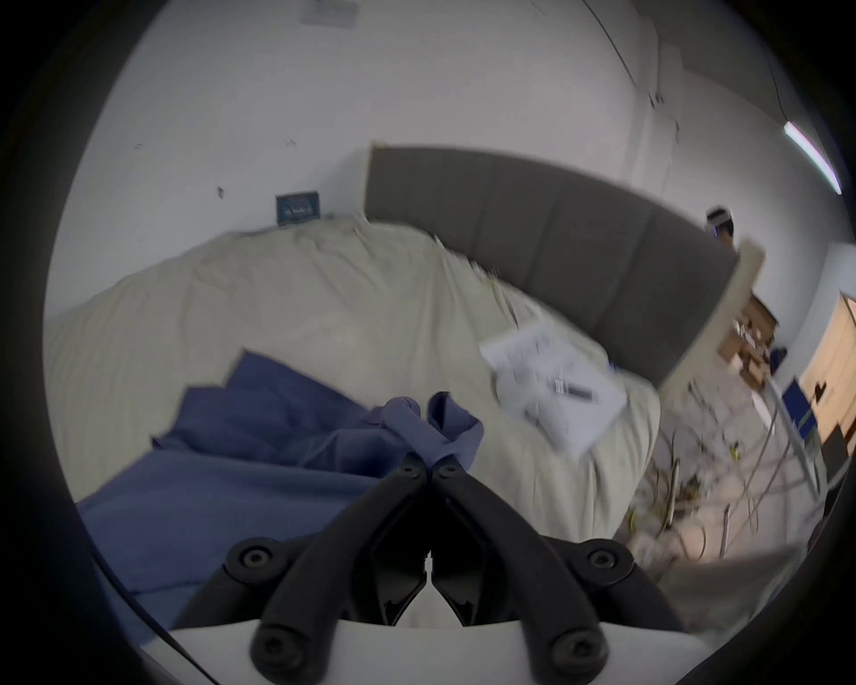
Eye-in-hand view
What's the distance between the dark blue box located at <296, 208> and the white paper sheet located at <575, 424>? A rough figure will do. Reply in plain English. Around 112 centimetres, point to point.
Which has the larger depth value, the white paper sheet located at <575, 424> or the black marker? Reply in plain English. The black marker sits farther back.
